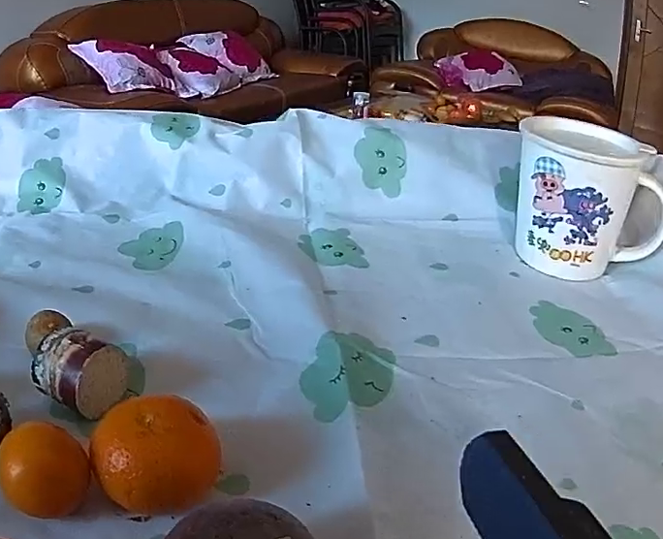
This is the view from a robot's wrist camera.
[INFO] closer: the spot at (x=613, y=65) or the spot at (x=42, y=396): The spot at (x=42, y=396).
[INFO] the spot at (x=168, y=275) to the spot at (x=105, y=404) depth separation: 12.0 cm.
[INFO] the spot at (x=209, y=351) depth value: 29.3 cm.
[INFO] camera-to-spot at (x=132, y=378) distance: 26.5 cm.
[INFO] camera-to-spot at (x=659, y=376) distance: 29.9 cm.
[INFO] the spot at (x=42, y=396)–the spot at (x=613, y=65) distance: 439.9 cm.
